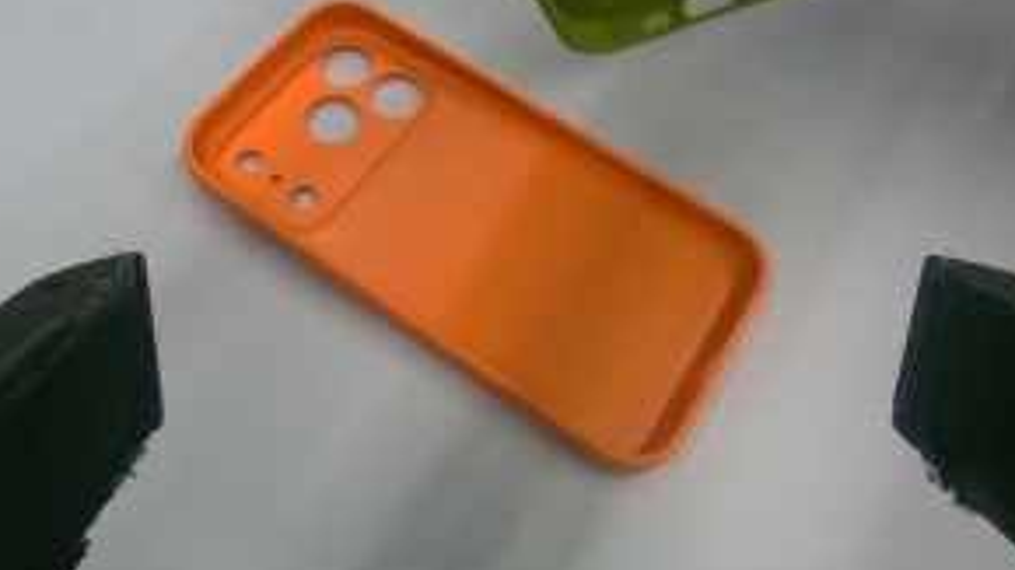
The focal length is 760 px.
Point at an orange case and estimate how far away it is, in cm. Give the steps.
Location: (477, 232)
Endpoints: (236, 84), (719, 373)
Size in the image = √((719 - 236)² + (373 - 84)²) = 563 px
True size ≈ 15.7 cm
Distance = focal length · true size / size in the image = 760 · 15.7 / 563 = 21.2 cm
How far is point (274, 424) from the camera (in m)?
0.190
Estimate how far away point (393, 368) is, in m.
0.197
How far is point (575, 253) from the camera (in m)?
0.210
